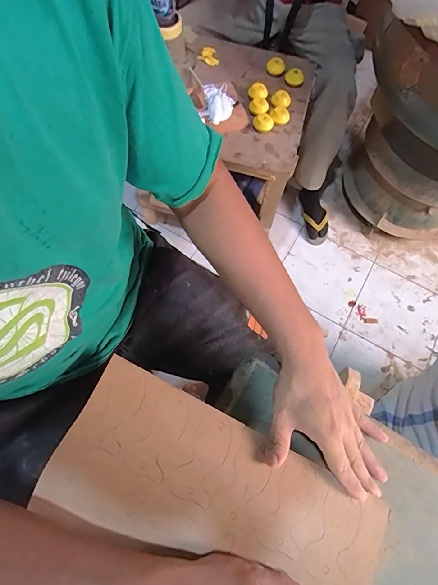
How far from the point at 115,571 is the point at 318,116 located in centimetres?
122.5

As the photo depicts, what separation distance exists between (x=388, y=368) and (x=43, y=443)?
106.1cm

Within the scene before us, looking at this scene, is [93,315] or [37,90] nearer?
[37,90]

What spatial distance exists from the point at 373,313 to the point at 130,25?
3.856 feet

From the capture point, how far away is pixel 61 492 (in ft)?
1.197

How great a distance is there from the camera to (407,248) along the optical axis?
4.257 feet

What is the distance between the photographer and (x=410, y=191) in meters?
1.099

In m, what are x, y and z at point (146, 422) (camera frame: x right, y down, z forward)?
(-0.085, 0.151, 0.398)

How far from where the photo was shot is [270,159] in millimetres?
830

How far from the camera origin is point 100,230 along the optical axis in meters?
0.323

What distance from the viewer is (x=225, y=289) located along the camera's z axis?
58.9 centimetres

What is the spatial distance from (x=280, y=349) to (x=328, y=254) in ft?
3.317

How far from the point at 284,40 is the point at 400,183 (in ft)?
2.029

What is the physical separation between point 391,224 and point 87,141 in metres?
1.268

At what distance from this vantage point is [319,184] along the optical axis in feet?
4.058

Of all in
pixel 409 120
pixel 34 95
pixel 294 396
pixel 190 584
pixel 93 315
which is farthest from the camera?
pixel 409 120

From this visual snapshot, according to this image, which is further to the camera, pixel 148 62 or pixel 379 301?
pixel 379 301

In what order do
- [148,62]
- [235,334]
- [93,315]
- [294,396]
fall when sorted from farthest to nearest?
[235,334], [93,315], [294,396], [148,62]

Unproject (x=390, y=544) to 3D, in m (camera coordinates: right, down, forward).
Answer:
(0.191, 0.281, 0.382)

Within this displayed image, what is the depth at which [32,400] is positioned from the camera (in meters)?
0.442

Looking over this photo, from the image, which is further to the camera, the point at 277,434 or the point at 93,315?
the point at 93,315

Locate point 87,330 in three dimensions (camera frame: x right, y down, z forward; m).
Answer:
(-0.167, 0.048, 0.434)

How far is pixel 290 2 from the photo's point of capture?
1106 millimetres
